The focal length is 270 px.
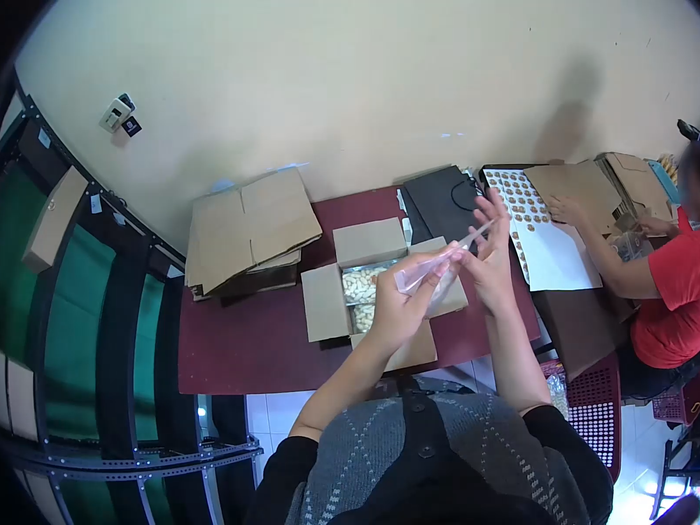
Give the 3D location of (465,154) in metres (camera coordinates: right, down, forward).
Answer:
(0.407, -0.393, 0.842)

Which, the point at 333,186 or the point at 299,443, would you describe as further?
the point at 333,186

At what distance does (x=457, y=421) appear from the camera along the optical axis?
0.815 ft

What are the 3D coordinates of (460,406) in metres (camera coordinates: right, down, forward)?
(0.134, 0.180, 0.277)

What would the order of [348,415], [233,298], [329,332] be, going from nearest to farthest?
[348,415] → [329,332] → [233,298]

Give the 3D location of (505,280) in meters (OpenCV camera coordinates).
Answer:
(0.196, 0.022, 0.299)

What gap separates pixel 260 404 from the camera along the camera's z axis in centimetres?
137.9

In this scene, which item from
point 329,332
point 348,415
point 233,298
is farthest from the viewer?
point 233,298

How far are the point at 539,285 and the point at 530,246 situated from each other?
135mm

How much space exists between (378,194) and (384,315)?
73.9 cm

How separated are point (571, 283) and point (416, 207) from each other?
57.5cm

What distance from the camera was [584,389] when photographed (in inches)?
24.67

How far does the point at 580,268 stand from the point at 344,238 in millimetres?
764

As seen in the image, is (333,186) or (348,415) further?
(333,186)

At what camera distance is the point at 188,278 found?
752 mm

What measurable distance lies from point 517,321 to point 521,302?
0.43m

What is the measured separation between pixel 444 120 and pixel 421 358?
2.306ft

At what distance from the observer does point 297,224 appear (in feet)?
2.43

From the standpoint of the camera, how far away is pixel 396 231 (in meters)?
0.73

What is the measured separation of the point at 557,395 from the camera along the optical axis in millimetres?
716

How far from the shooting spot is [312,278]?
2.342 feet

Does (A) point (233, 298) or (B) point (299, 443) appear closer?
(B) point (299, 443)

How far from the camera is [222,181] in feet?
2.81
